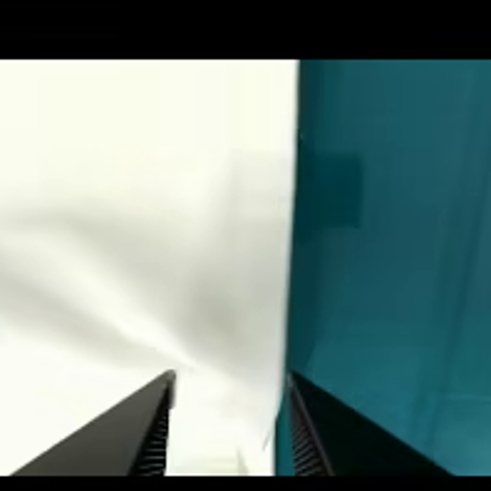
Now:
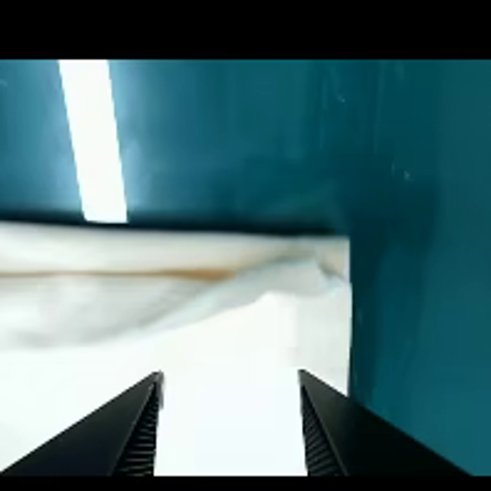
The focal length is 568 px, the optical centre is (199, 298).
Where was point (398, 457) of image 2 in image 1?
on the gripper
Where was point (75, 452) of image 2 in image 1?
on the gripper
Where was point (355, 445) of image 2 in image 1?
on the gripper
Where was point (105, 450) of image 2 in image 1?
on the gripper
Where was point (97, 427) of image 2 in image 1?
on the gripper
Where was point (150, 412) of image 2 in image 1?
on the gripper
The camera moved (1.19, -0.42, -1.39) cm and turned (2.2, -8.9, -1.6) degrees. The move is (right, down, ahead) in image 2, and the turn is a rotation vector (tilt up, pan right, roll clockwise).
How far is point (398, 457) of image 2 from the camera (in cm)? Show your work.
Match in image 1: it moves with the camera, so can't triangulate
Depth ≈ 11.1 cm
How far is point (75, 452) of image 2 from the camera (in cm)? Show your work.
Match in image 1: it moves with the camera, so can't triangulate
Depth ≈ 11.6 cm
